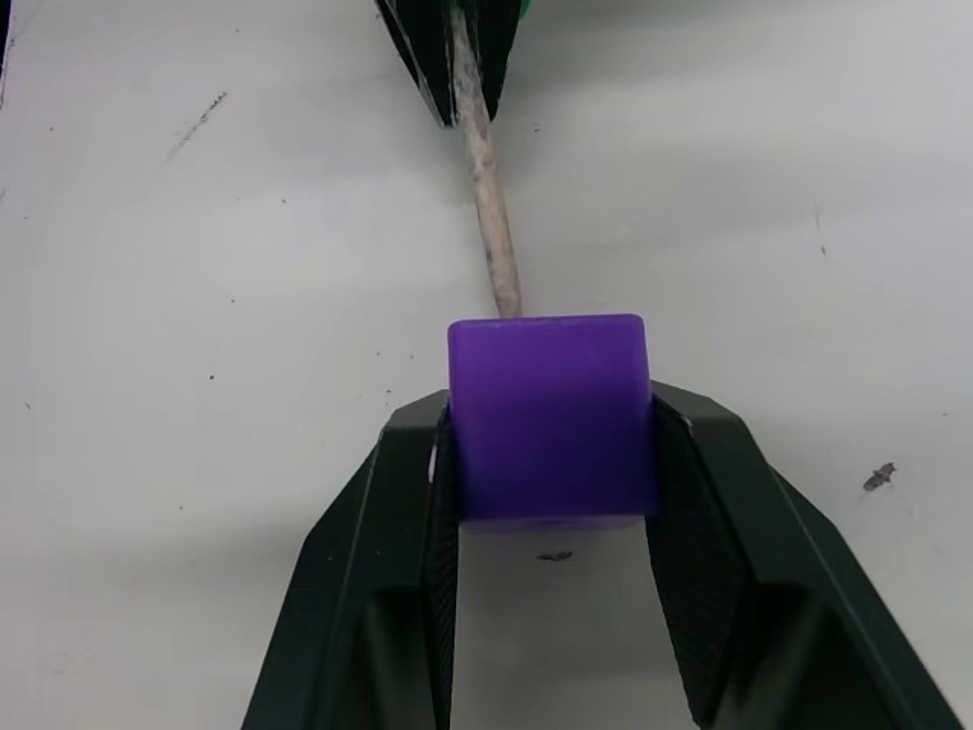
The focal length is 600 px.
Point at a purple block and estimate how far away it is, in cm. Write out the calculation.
Position in the image: (549, 391)
Edge pixels: (547, 319), (557, 522)
Size in pixels = sqrt((557 - 547)**2 + (522 - 319)**2) = 203 px
True size ~ 2.7 cm
Depth = focal length * true size / size in pixels = 600 * 2.7 / 203 = 8.0 cm
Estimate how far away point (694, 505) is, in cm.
6.8
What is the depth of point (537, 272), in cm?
11.5
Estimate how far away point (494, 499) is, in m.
0.077
